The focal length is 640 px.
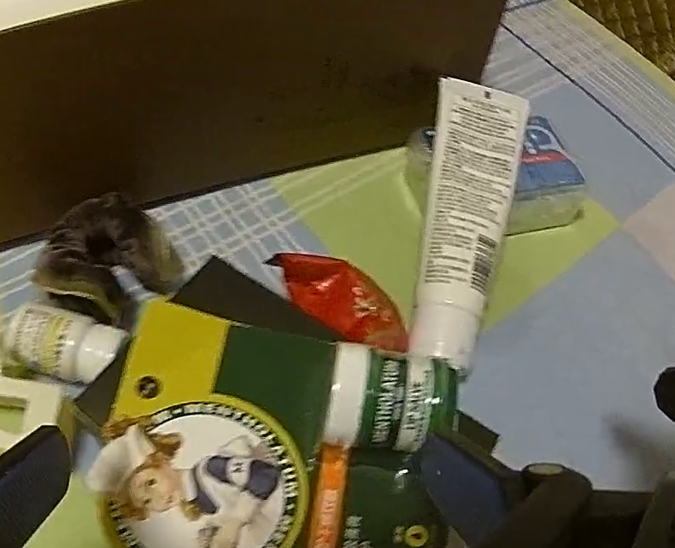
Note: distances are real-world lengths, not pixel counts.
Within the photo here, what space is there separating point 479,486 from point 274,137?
0.214 meters

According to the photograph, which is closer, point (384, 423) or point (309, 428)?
point (384, 423)

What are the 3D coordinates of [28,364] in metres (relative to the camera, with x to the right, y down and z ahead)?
(-0.122, 0.037, 0.231)

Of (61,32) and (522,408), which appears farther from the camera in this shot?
(522,408)

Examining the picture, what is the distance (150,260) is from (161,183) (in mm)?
49

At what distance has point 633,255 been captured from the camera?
0.320m

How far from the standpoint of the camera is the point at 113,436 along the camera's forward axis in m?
0.187

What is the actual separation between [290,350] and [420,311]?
0.211 ft

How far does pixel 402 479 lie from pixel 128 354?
0.330 ft

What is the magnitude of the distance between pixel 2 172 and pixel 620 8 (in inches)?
33.04

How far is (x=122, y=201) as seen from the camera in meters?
0.261

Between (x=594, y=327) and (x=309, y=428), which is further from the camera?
(x=594, y=327)

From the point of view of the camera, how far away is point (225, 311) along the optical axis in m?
0.223

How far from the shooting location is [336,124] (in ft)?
0.991

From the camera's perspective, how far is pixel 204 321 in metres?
0.213

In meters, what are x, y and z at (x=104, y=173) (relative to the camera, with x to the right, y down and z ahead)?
(-0.102, -0.045, 0.265)

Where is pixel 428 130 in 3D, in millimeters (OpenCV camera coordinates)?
(46, -71, 307)

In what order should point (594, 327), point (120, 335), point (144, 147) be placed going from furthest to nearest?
point (594, 327)
point (144, 147)
point (120, 335)

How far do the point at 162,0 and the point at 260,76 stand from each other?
6.1 cm

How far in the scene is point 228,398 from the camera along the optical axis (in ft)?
0.663

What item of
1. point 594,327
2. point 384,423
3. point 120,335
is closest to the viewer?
point 384,423

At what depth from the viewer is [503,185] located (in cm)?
27.8

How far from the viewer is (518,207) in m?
0.296
